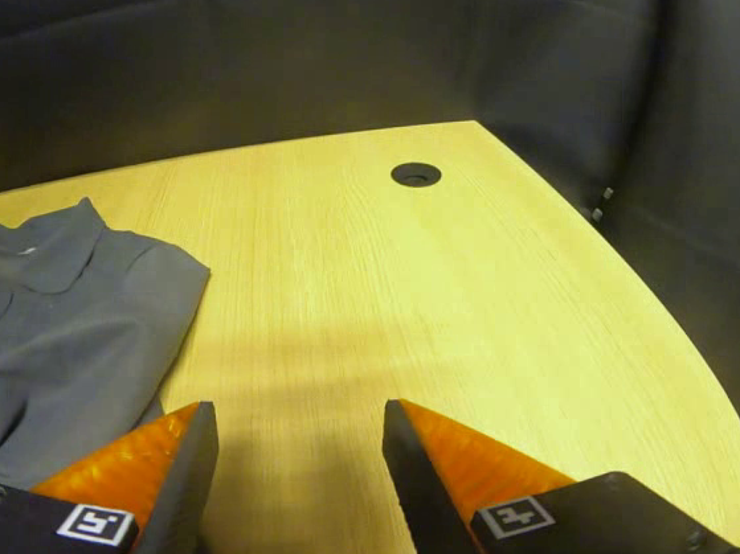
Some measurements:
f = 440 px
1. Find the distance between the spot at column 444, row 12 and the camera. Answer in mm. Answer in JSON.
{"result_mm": 391}
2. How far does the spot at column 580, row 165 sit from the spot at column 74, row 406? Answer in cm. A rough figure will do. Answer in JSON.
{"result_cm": 66}
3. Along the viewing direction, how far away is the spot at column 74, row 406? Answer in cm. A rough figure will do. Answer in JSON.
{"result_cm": 19}
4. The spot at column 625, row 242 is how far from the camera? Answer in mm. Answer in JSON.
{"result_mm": 547}
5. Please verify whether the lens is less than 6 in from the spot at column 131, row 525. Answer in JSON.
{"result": true}
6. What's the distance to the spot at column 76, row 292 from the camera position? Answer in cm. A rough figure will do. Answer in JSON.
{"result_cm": 31}
